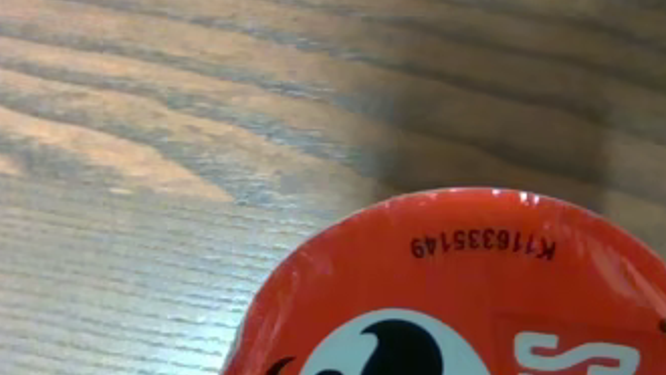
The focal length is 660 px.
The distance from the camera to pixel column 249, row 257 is 18.5 cm.
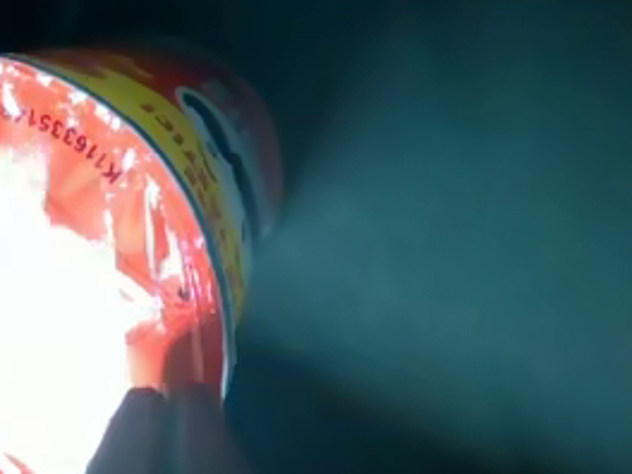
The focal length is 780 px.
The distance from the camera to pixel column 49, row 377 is 10.2 cm.
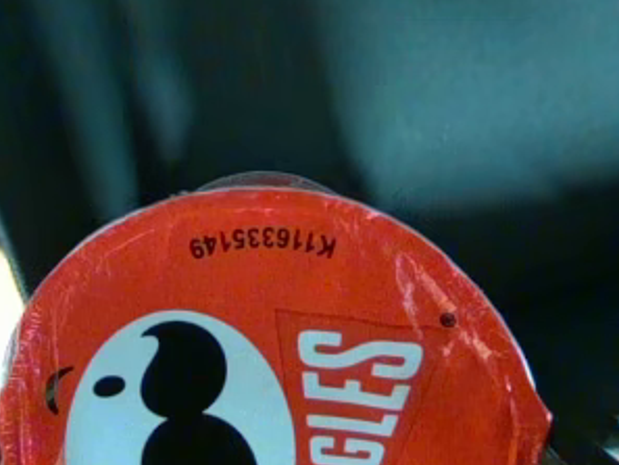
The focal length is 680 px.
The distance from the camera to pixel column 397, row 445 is 8.2 cm.
